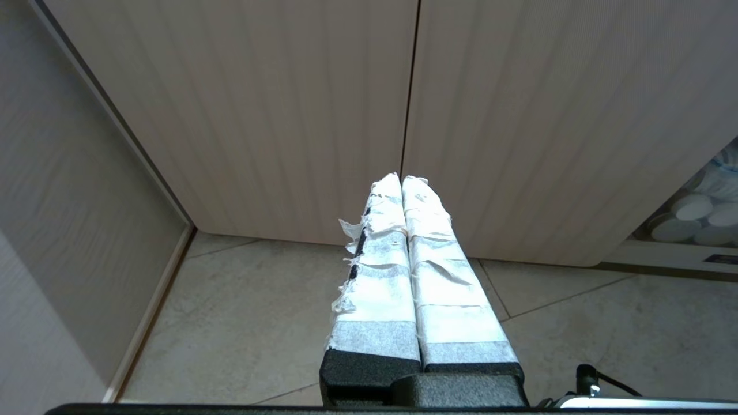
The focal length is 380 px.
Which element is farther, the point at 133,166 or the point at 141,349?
the point at 141,349

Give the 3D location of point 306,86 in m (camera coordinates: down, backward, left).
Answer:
(-0.161, -0.473, 0.078)

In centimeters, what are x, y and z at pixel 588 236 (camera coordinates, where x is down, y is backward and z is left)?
(4.1, -68.1, -40.1)

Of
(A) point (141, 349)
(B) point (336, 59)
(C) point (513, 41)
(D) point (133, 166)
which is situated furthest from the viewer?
(A) point (141, 349)

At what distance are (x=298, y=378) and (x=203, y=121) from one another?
47.4cm

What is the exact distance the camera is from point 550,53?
0.405 metres

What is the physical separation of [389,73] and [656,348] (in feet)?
2.435

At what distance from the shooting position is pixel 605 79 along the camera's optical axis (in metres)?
0.423

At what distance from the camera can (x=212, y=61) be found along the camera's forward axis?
0.455 metres

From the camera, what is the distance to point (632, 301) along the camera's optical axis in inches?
30.92

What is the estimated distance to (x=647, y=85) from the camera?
423mm

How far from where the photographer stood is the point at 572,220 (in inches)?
25.46

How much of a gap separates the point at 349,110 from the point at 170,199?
471 millimetres

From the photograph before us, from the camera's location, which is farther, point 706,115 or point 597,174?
point 597,174

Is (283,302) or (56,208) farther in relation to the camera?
(283,302)

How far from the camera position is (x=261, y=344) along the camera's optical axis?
72.9 cm

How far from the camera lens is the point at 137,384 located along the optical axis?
68.5 centimetres

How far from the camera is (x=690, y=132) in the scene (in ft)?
1.544

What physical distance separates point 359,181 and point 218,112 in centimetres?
23.4

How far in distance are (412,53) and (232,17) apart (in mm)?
201

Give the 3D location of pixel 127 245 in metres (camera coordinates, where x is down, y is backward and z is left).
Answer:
(0.055, -0.663, 0.426)

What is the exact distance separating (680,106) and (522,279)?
460 millimetres

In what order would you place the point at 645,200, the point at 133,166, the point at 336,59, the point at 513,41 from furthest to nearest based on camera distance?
1. the point at 133,166
2. the point at 645,200
3. the point at 336,59
4. the point at 513,41
